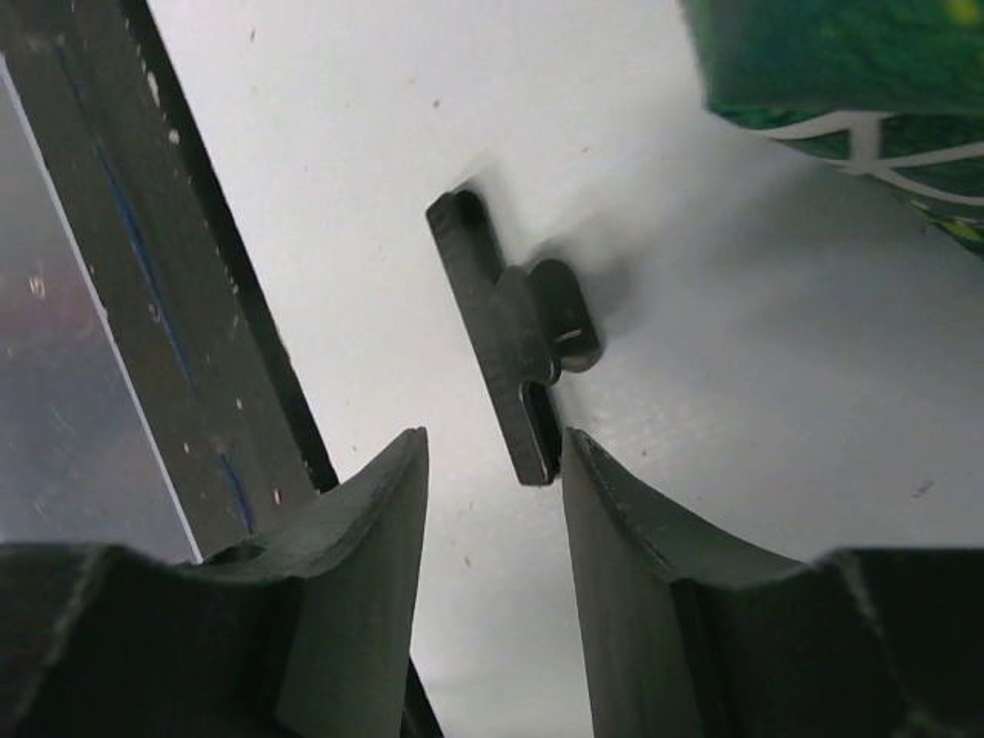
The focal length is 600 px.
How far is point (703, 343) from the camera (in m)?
0.170
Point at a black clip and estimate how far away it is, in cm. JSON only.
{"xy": [528, 322], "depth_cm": 17.9}
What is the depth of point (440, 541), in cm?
24.5
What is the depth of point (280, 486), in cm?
29.2
